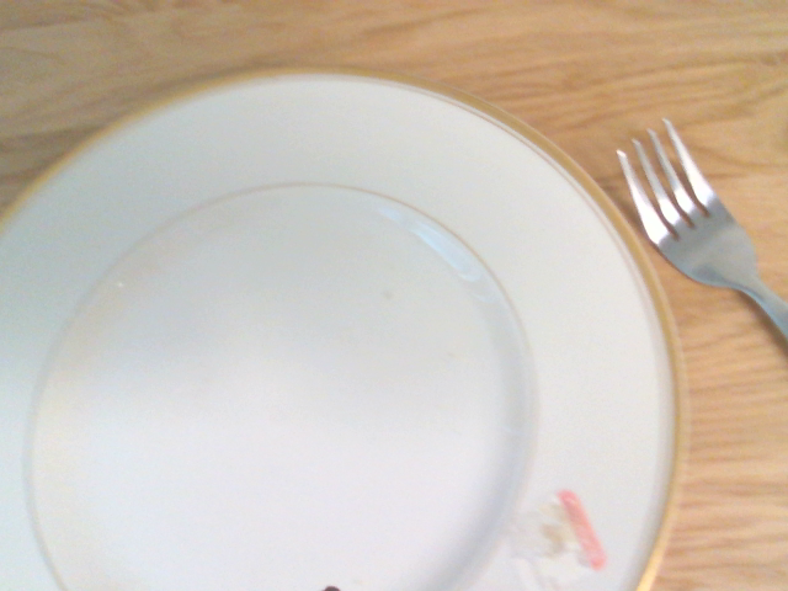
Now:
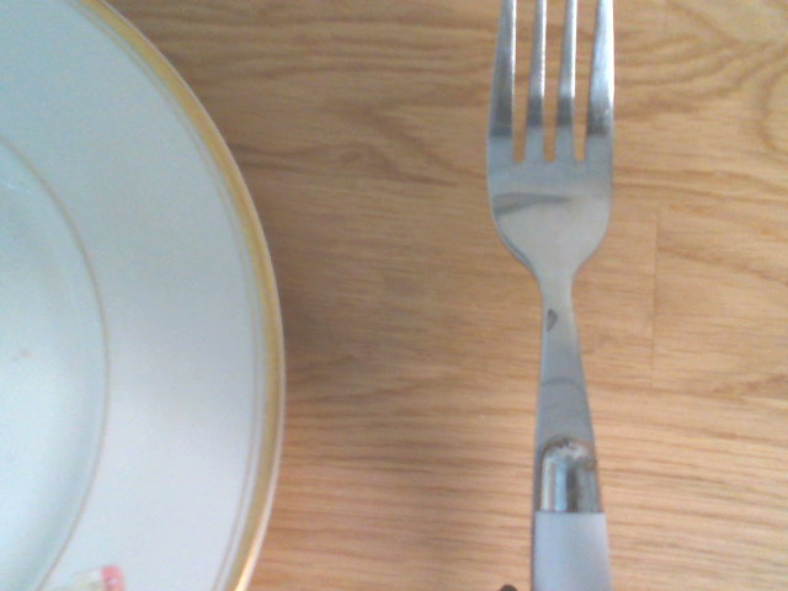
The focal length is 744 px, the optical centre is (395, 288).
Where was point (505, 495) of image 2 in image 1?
out of view
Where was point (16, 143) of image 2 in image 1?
[426, 205]
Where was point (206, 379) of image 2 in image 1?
[621, 348]
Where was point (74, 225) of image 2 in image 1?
[484, 257]
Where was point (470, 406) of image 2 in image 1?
out of view
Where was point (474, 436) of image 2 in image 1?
out of view
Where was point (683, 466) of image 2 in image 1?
out of view
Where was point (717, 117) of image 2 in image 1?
out of view
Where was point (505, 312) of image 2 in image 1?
out of view
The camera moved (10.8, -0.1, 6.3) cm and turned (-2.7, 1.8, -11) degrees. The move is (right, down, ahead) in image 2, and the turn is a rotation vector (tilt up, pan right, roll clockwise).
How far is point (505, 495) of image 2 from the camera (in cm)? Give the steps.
Match in image 1: out of view, so can't triangulate
Depth: about 20.1 cm
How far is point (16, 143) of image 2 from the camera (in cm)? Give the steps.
Match in image 1: (426, 205)
Lens distortion: small
Without the rotation = (426, 205) rotated by (2.7, -1.8, 11) degrees = (422, 175)
Disparity in x = 422 - 16 = 406 px
Pixels from centre = 422 - 395 = 27 px
Depth = (focal length * move right - pixels from centre * move ahead) / disparity = (744 * 10.8 - 27 * 6.3) / 406 = (8035.2 - 170.1) / 406 = 7865.1 / 406 = 19.4 cm
